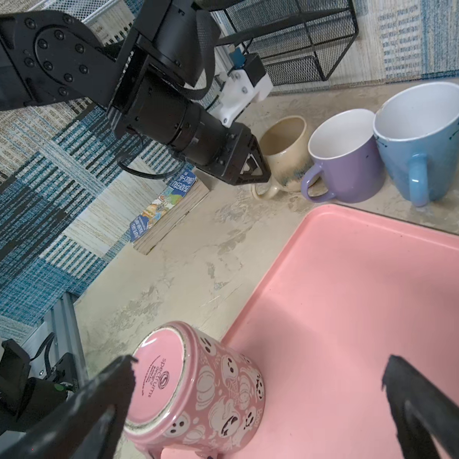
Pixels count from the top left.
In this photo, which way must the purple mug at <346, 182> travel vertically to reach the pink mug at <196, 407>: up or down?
Down
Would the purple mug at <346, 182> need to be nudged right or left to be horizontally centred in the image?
Left
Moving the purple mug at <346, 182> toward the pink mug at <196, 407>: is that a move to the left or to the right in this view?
Left
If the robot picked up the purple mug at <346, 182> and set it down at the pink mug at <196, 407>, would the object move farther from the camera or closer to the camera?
Closer
